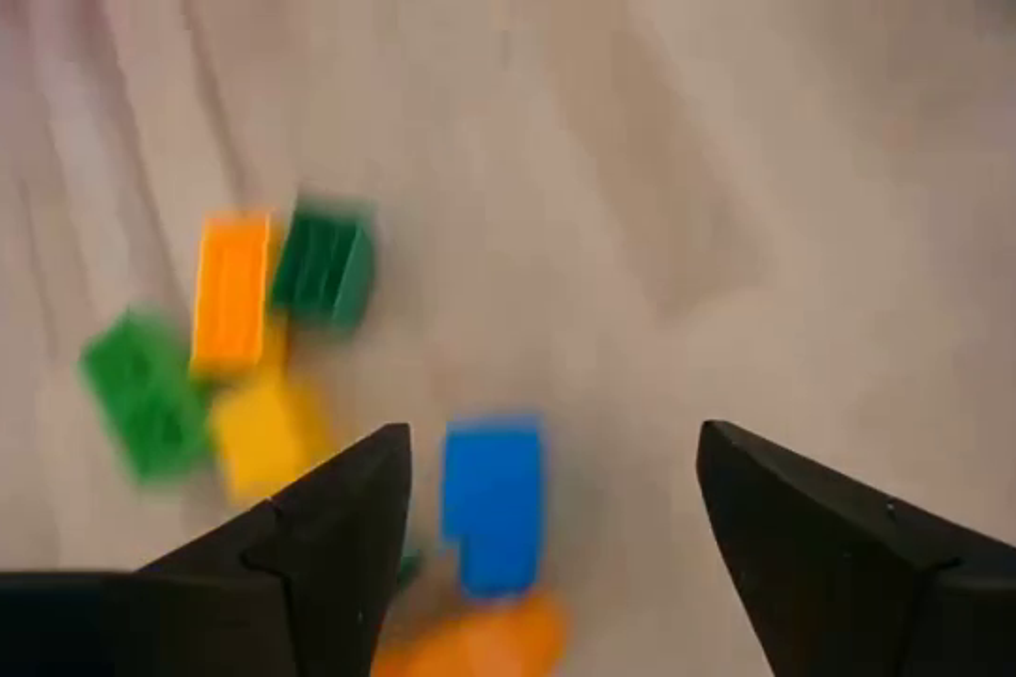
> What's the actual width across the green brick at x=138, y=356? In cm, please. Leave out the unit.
3.4
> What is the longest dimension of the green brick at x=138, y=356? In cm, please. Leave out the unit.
6.5
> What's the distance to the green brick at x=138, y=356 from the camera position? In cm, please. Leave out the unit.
23.6
